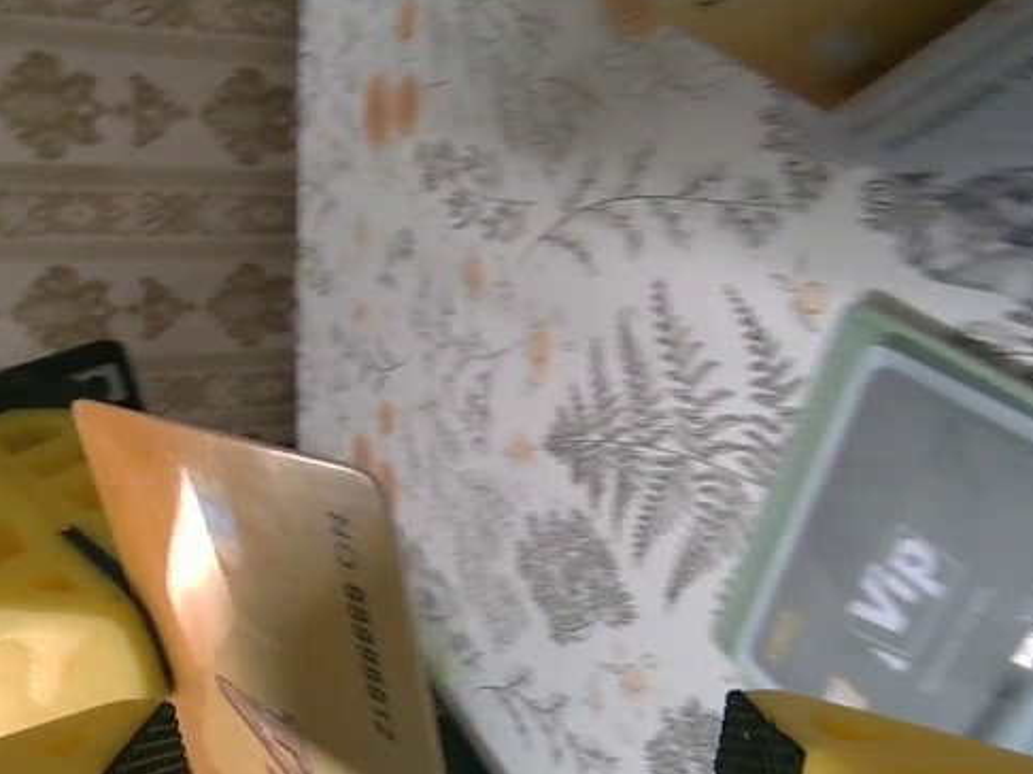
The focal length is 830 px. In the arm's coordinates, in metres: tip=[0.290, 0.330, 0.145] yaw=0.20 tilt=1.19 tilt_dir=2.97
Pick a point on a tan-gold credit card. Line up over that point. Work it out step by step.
Tan-gold credit card: pixel (258, 549)
Spot straight below the gripper: (452, 732)
Error right in the picture ≈ 0.000 m
Error up in the picture ≈ 0.024 m
Picture right, in the arm's axes = (cos(yaw), sin(yaw)) = (cos(0.20), sin(0.20)) = (0.980, 0.199)
Picture up, in the arm's axes = (-sin(yaw), cos(yaw)) = (-0.199, 0.980)
Move = error right × picture right + error up × picture up = 0.000 × (0.980, 0.199) + 0.024 × (-0.199, 0.980) = (-0.005, 0.024) m
New position = tip + move = (0.290, 0.330) + (-0.005, 0.024) = (0.285, 0.354) m
Distance to move = √((-0.005)² + 0.024²) = 0.025 m
Lined up before moving (within 0.02 m)? 0.025 ≥ 0.02, so no
